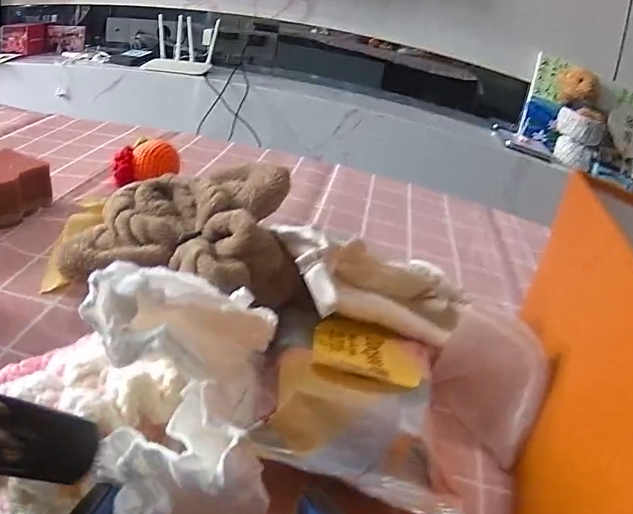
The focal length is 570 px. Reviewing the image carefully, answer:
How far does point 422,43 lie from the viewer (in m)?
1.673

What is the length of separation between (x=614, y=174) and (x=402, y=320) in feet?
5.119

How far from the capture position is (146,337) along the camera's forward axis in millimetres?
158

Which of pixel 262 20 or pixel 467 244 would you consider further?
pixel 262 20

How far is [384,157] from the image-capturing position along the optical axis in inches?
61.94

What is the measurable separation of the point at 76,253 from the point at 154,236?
0.130 feet

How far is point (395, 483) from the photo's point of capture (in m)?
0.194

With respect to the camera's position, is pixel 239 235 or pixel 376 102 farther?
pixel 376 102

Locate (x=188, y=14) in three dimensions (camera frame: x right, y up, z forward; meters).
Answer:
(-0.380, 0.814, 1.746)

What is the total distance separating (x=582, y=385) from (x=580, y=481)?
0.040m

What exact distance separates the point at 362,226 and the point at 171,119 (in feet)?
4.270

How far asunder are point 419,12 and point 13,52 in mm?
1388

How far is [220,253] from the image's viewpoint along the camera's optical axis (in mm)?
261

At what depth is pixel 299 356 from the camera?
0.758ft

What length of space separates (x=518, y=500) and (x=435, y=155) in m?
1.400

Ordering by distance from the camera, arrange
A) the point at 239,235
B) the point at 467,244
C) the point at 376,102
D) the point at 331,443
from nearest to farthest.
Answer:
the point at 331,443 < the point at 239,235 < the point at 467,244 < the point at 376,102

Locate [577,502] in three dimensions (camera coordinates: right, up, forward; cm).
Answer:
(8.8, -7.3, 16.0)

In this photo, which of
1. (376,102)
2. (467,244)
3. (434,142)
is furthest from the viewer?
(376,102)

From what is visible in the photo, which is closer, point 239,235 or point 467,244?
point 239,235

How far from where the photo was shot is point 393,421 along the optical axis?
203 mm

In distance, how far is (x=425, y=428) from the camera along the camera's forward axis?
20.5 centimetres

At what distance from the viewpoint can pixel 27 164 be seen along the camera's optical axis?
380 mm

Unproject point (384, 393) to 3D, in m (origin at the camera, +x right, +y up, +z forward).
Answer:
(0.026, -0.051, 0.213)
